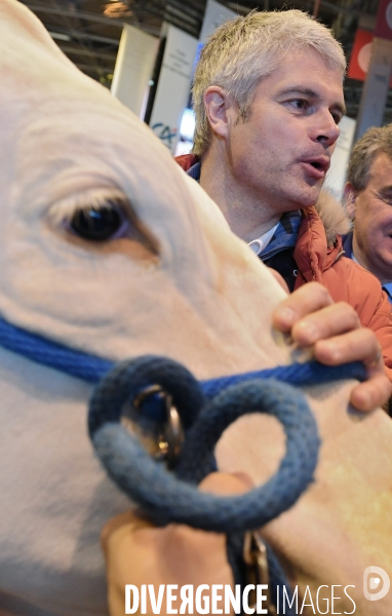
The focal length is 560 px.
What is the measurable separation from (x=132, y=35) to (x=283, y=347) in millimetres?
3616

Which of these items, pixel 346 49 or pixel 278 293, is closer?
pixel 278 293

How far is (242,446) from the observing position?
510 mm

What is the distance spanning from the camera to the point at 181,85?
3.58 meters

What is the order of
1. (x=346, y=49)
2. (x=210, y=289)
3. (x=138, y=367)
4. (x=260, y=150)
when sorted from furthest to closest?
1. (x=346, y=49)
2. (x=260, y=150)
3. (x=210, y=289)
4. (x=138, y=367)

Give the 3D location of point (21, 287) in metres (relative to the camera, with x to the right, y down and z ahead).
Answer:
(-0.15, -0.02, 0.47)

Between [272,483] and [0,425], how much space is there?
0.24m

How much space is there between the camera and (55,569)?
19.6 inches

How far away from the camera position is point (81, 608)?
0.56 meters

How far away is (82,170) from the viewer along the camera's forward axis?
0.48 metres

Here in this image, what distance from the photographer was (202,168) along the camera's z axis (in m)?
1.39

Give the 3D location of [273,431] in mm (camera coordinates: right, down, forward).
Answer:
(72, 116, 523)

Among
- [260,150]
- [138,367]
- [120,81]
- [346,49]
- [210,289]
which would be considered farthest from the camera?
[346,49]

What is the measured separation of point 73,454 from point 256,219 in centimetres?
89

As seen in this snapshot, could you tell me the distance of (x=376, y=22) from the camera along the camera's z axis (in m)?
3.68

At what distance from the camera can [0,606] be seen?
64 centimetres

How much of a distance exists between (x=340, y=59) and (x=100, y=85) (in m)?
0.86

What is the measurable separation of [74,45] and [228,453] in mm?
5924

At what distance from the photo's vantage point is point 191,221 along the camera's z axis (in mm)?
529

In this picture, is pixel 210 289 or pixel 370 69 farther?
pixel 370 69

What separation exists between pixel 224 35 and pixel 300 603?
1289 millimetres

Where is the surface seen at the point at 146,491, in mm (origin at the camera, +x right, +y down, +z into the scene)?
(-34, 125, 382)
